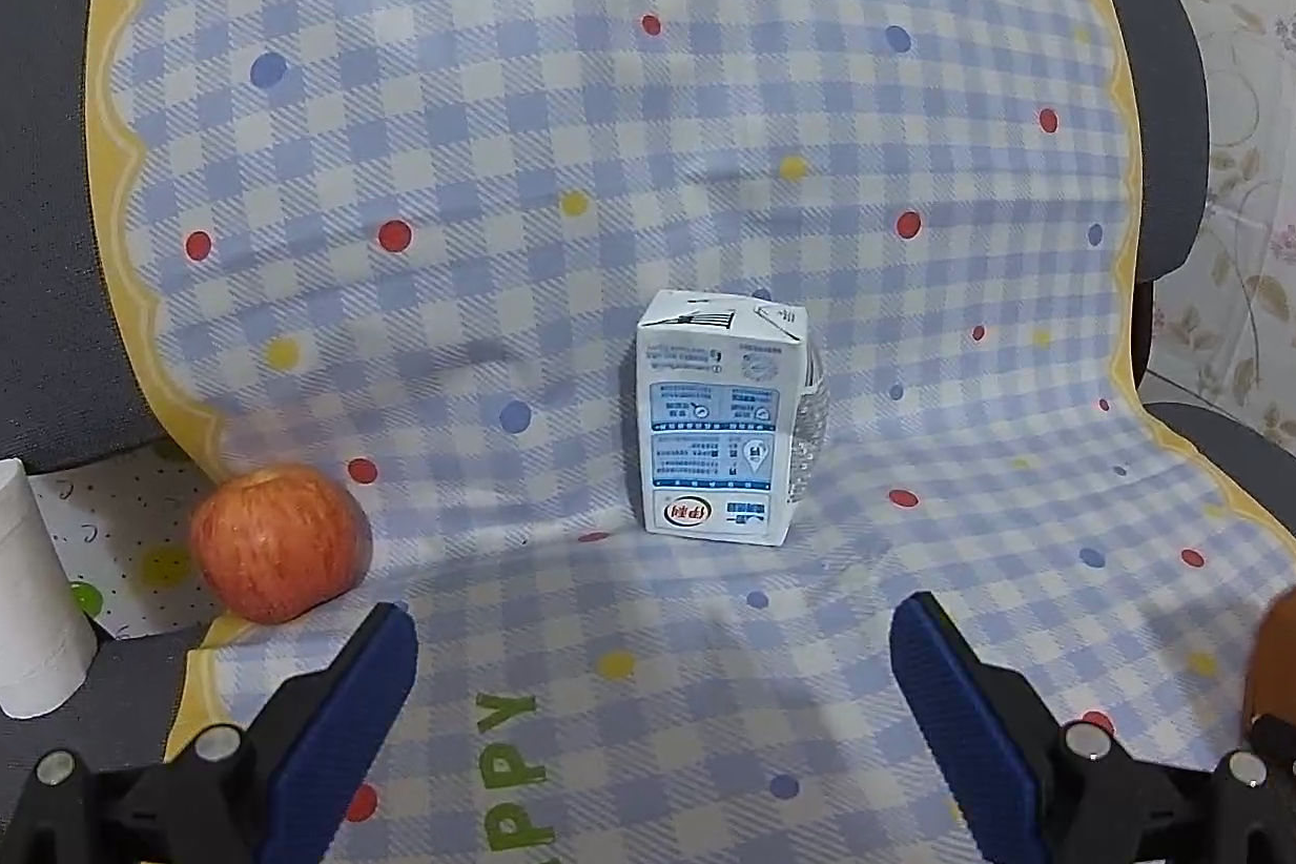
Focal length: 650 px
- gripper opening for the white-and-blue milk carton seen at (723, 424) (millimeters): 82
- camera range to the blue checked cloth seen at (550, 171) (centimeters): 23.6
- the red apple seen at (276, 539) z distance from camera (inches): 9.2
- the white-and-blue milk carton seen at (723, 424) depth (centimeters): 27.0
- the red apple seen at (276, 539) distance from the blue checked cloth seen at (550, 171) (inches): 7.4
